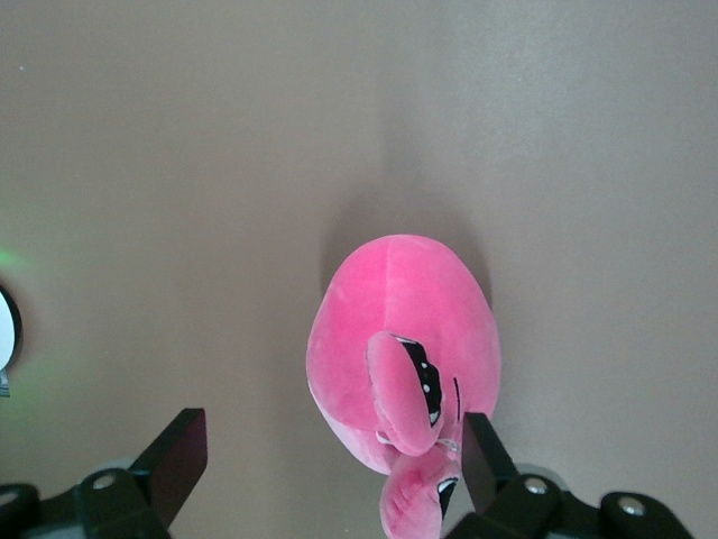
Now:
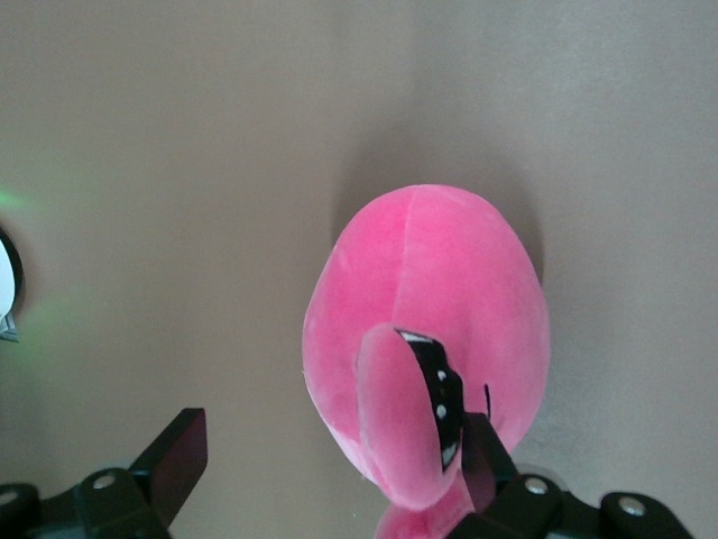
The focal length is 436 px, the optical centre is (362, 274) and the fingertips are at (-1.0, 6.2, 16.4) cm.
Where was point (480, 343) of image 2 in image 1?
[448, 347]
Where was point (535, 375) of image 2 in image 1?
[491, 372]
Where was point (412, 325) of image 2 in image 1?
[399, 334]
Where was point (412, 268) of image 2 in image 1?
[395, 296]
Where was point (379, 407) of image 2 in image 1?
[387, 381]
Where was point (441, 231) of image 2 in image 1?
[414, 268]
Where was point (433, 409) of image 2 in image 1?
[421, 385]
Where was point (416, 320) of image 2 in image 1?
[402, 331]
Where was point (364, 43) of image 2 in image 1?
[342, 129]
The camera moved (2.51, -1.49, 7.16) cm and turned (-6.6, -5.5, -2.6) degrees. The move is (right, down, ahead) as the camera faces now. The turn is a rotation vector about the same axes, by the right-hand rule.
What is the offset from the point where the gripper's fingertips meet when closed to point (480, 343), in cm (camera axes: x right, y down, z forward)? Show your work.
In image 1: (448, 347)
Lens distortion: small
With the camera's turn undone = (448, 347) rotated by (6.6, 5.5, 2.6) degrees = (489, 302)
Parallax in y = 302 - 343 = -41 px
Pixels from centre = 302 - 274 = 28 px
Depth = (focal length * move down - pixels from centre * move ahead) / parallax = (436 * (-1.49) - 28 * 7.16) / (-41) = (-649.64 - 200.48) / (-41) = -850.12 / (-41) = 20.7 cm
Right of the camera = (x - centre x) * depth / focal length = (480 - 362) * 20.7 / 436 = 5.6 cm
Down from the camera = (y - centre y) * depth / focal length = (343 - 274) * 20.7 / 436 = 3.3 cm
Offset = (right, down, depth) - fingertips = (5.6, 3.3, 20.7) - (-1.0, 6.2, 16.4) = (6.6, -2.9, 4.3) cm
If I closed now, would that point be between the fingertips? no
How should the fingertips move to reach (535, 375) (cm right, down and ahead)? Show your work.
In image 1: (491, 372)
Lens distortion: small
With the camera's turn undone = (491, 372) rotated by (6.6, 5.5, 2.6) degrees = (531, 329)
Parallax in y = 329 - 375 = -46 px
Pixels from centre = 329 - 274 = 55 px
Depth = (focal length * move down - pixels from centre * move ahead) / parallax = (436 * (-1.49) - 55 * 7.16) / (-46) = (-649.64 - 393.8) / (-46) = -1043.44 / (-46) = 22.7 cm
Right of the camera = (x - centre x) * depth / focal length = (535 - 362) * 22.7 / 436 = 9.0 cm
Down from the camera = (y - centre y) * depth / focal length = (375 - 274) * 22.7 / 436 = 5.3 cm
Offset = (right, down, depth) - fingertips = (9.0, 5.3, 22.7) - (-1.0, 6.2, 16.4) = (10.0, -0.9, 6.3) cm
If I closed now, would that point be between the fingertips? no
